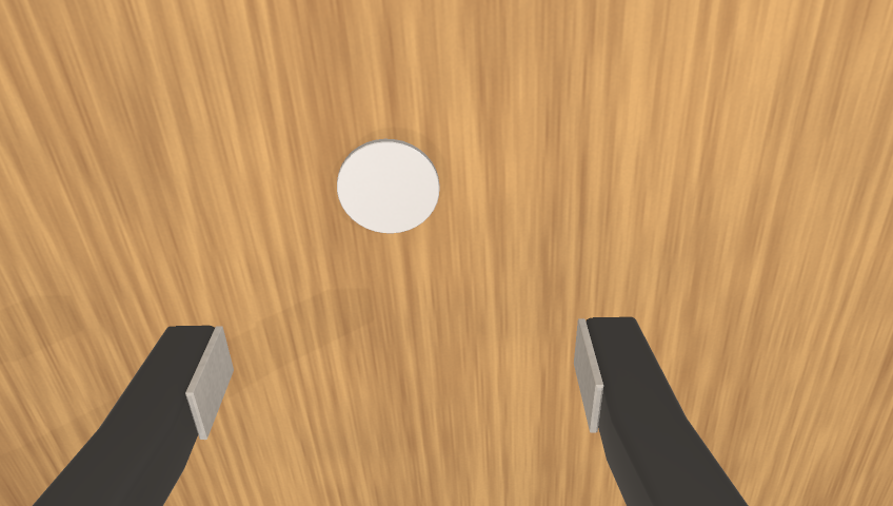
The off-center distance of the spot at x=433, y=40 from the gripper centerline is 0.5 cm to the right.
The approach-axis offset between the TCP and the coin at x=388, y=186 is 4.6 cm.
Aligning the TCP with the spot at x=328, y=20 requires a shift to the left.
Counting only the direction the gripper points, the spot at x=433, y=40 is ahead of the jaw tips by 4.8 cm.
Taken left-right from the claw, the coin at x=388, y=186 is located 0.5 cm to the left.
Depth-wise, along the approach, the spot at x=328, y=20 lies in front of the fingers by 4.8 cm.
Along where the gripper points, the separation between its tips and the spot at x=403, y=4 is 4.8 cm.
